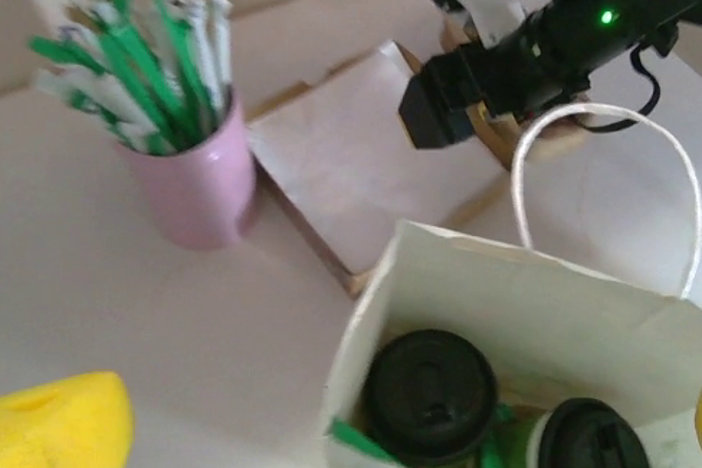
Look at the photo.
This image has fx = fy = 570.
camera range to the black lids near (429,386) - 36.1 centimetres
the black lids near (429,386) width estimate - 8.6 centimetres
